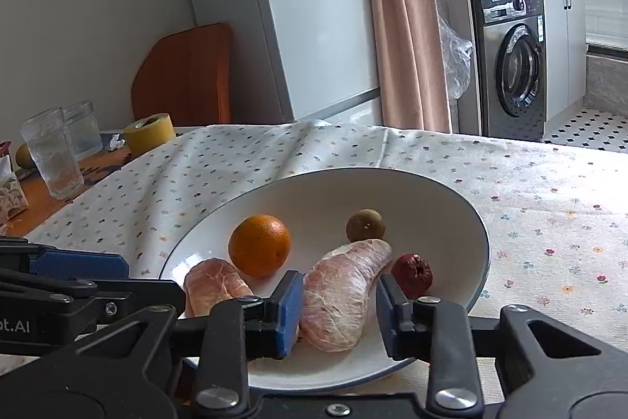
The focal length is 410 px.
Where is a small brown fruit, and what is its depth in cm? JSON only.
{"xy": [366, 223], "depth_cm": 28.0}
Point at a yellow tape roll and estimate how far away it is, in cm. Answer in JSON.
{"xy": [155, 130], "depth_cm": 57.1}
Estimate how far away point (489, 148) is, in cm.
41.1
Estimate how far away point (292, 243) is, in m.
0.30
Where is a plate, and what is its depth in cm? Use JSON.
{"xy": [429, 221], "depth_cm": 27.6}
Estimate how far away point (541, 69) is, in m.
1.81
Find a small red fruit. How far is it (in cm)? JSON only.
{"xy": [411, 270], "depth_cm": 22.3}
